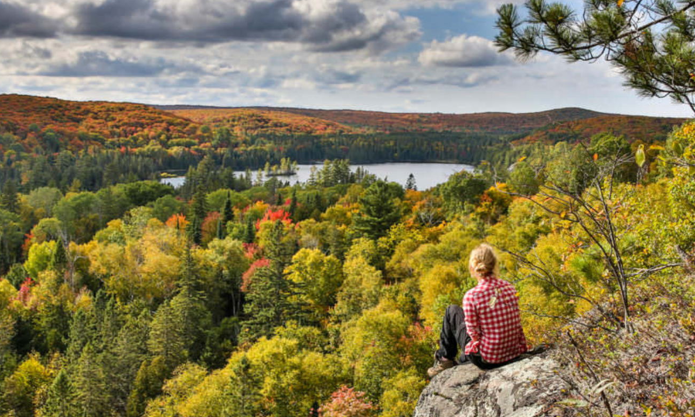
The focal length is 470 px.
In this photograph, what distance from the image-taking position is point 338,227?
53168 mm

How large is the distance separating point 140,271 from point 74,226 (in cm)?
3420

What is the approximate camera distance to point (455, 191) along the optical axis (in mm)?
49716

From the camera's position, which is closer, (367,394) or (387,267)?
(367,394)

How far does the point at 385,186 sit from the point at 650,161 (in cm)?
2158

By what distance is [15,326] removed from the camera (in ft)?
137

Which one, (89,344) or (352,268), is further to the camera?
(352,268)

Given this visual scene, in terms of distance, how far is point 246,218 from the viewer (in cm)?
6375

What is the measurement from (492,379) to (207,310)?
37.3 metres

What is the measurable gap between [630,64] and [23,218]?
3478 inches

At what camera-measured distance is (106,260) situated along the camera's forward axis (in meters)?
46.4

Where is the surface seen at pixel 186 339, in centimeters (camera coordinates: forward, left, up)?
(3418, 1170, -950)

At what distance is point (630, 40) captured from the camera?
5.83 meters

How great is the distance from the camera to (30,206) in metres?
78.6

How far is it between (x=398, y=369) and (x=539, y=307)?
28.5 ft

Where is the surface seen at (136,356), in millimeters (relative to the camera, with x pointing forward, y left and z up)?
(31970, 14309, -10058)

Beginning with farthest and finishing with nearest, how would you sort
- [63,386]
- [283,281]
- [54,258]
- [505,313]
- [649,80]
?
[54,258] > [283,281] > [63,386] > [649,80] > [505,313]

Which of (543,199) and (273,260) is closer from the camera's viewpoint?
(543,199)

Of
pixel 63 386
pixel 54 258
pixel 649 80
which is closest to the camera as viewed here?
pixel 649 80

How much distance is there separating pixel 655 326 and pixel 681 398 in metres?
1.11

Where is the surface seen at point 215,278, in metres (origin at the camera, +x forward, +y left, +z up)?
(45.09, 12.62, -6.77)

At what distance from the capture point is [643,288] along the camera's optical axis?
6.05 metres

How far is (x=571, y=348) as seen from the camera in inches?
199
